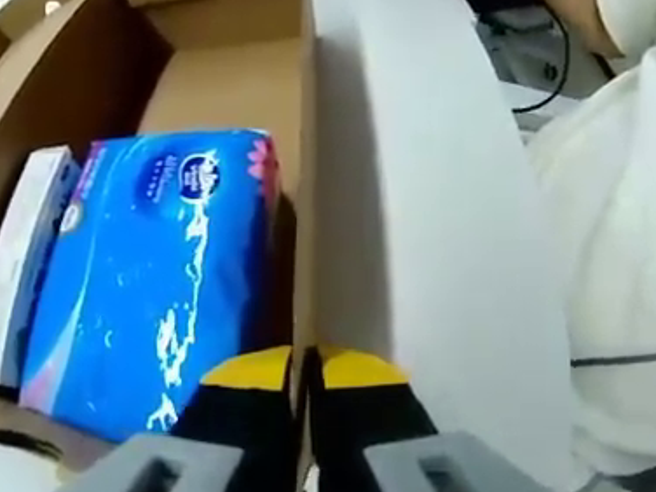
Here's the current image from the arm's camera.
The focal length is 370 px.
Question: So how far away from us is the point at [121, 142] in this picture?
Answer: About 14.7 cm

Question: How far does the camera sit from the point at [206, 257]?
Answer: About 12.5 cm

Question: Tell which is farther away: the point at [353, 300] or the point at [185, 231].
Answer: The point at [353, 300]

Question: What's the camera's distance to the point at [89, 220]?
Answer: About 13.1 cm

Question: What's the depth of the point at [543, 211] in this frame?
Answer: About 19.6 cm

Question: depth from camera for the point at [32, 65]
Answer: About 13.5 cm

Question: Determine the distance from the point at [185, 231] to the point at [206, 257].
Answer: About 1.3 cm

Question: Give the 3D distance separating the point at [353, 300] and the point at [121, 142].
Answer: About 13.6 cm

